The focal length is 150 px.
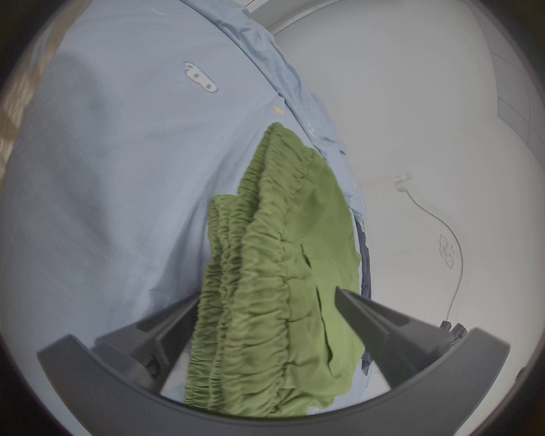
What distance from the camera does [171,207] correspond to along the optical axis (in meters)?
0.073

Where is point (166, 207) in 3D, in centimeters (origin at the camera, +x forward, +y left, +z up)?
(7.2, 5.9, 0.6)

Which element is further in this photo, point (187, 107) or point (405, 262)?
point (405, 262)

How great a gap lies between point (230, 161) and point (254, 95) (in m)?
0.174

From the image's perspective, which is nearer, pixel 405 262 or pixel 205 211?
pixel 205 211

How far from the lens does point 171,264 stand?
2.59 inches

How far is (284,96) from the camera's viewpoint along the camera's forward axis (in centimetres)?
32.8

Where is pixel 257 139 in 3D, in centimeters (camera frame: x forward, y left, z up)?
(16.9, 1.9, 9.7)

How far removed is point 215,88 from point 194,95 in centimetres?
4.3

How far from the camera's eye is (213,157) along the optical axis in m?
0.107

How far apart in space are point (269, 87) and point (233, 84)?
17.7 centimetres

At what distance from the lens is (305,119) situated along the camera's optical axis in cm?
37.8

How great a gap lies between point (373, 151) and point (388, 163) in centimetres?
27.8

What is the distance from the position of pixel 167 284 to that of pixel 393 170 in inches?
65.45

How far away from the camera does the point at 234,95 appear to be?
155mm

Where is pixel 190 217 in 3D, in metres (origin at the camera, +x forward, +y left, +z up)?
(0.082, 0.050, 0.000)

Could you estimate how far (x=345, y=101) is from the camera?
101.6 centimetres

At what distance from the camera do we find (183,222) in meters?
0.078

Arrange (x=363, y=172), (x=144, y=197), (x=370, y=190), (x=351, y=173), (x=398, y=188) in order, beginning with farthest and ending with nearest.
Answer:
(x=363, y=172) > (x=370, y=190) > (x=398, y=188) > (x=351, y=173) > (x=144, y=197)

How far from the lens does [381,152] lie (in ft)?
4.374

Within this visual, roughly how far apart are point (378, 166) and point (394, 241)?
0.819m

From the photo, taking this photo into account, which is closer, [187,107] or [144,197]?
[144,197]

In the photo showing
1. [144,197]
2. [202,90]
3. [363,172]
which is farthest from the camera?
[363,172]
